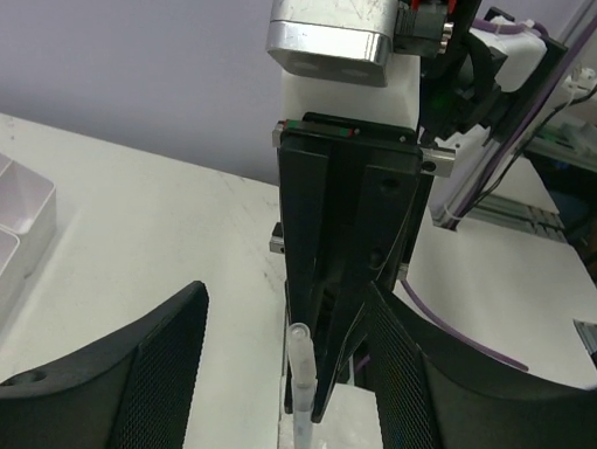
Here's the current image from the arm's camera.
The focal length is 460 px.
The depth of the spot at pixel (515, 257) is 85.3 centimetres.
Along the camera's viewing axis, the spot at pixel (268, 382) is 52.0 centimetres out.
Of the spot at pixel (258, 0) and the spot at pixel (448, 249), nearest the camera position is the spot at pixel (258, 0).
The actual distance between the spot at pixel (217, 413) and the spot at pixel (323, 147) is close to 38.3 centimetres.
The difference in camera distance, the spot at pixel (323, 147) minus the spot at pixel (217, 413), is -29.0 centimetres.
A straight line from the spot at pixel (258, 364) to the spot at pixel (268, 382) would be 2.5 centimetres long.
